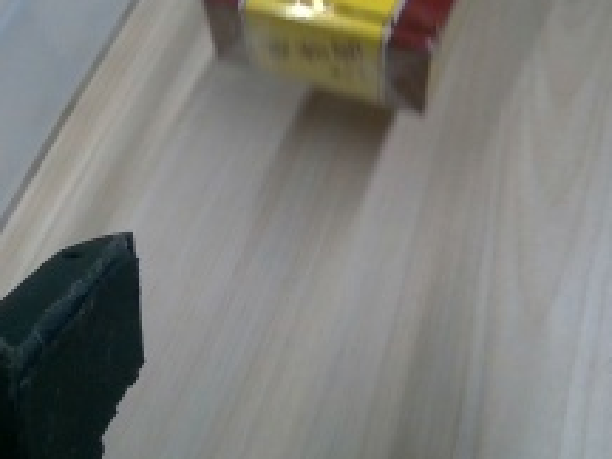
estimated depth of the spot at x=437, y=423: 5.9 inches
the spot at x=375, y=199 depth: 7.2 inches
Euclidean the spot at x=290, y=228–the spot at x=222, y=94: 2.3 inches
depth to the spot at x=18, y=7: 6.0 inches
distance camera to the spot at x=290, y=228: 7.1 inches
camera depth of the spot at x=284, y=208: 7.2 inches
depth to the spot at x=222, y=94: 8.2 inches
